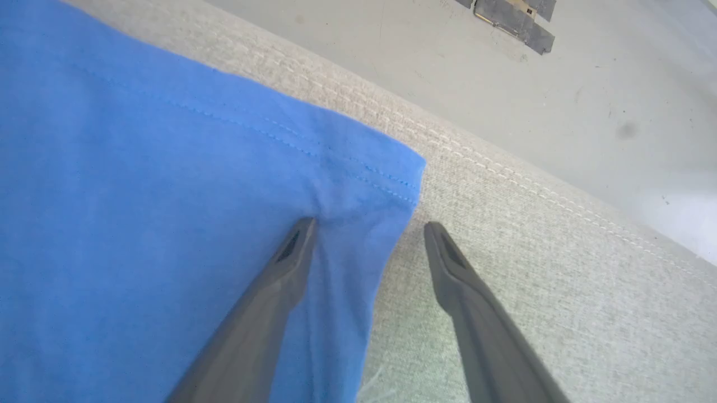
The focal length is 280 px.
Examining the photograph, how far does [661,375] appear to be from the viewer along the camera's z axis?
13.5 cm

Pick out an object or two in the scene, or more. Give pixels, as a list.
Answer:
- garment [359,179]
